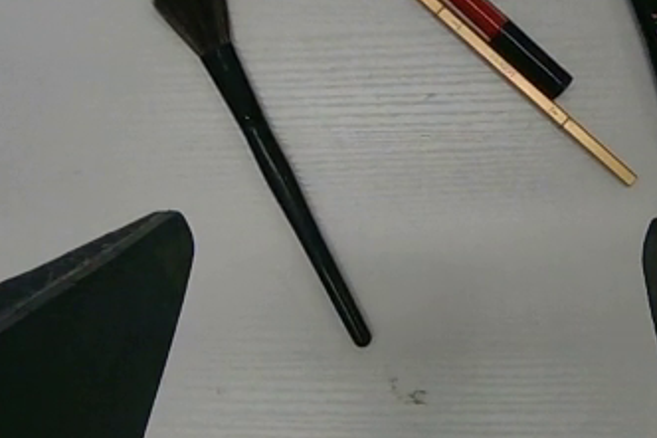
For the small black brush at (272, 173) to get to the tan pencil at (507, 70), it must be dragged across the image to the right.
Since the red pencil at (477, 10) won't move, the small black brush at (272, 173) must go to the right in the image to meet it.
Considering only the image's vertical axis, the way the red pencil at (477, 10) lies from the small black brush at (272, 173) is up.
For the small black brush at (272, 173) versus the tan pencil at (507, 70) in the camera frame, the vertical direction is down.
